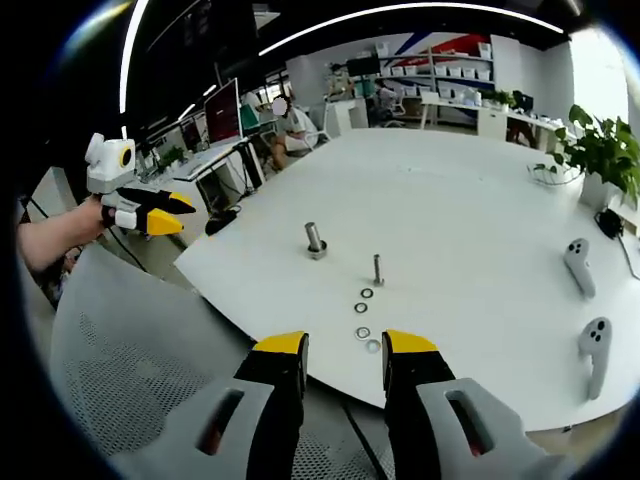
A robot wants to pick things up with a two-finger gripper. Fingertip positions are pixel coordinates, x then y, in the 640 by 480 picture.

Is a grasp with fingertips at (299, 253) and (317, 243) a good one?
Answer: No

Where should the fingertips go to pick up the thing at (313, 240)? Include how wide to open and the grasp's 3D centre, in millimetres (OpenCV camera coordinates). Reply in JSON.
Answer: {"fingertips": [[304, 250], [324, 229]], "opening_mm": 59, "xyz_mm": [-38, 0, 371]}

